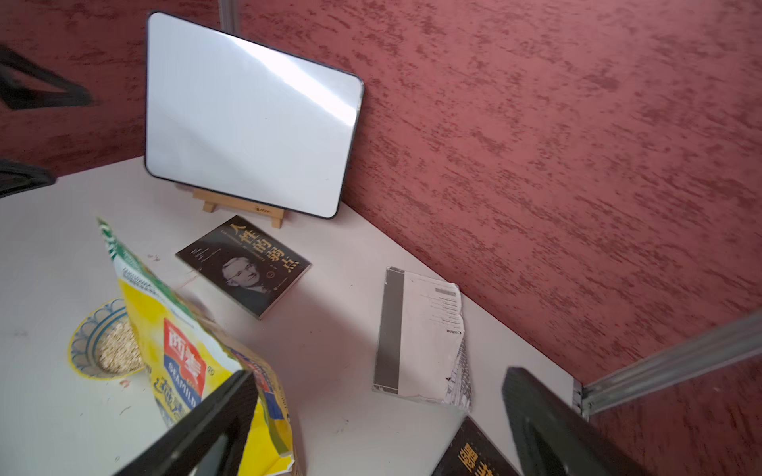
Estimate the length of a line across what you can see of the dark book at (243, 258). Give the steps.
Real size ≈ 14.6 cm
Endpoints: (220, 289), (264, 232)
Size in the image = √((264 − 220)² + (289 − 232)²) = 72 px
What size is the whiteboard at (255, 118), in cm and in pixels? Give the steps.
Real size ≈ 41.3 cm
Endpoints: (147, 92), (351, 142)
Size in the image = √((351 − 147)² + (142 − 92)²) = 210 px
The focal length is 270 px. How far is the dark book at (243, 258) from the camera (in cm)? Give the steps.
Depth = focal length × real size ÷ size in the image = 270 × 14.6 ÷ 72 = 54.8 cm
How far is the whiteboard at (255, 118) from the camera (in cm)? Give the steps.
Depth = focal length × real size ÷ size in the image = 270 × 41.3 ÷ 210 = 53.1 cm
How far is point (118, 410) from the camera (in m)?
0.358
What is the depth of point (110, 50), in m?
0.577
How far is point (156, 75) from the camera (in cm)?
52.2
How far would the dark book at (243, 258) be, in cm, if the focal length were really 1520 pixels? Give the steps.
Depth = focal length × real size ÷ size in the image = 1520 × 14.6 ÷ 72 = 308.2 cm
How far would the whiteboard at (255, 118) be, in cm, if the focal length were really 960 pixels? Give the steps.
Depth = focal length × real size ÷ size in the image = 960 × 41.3 ÷ 210 = 188.8 cm
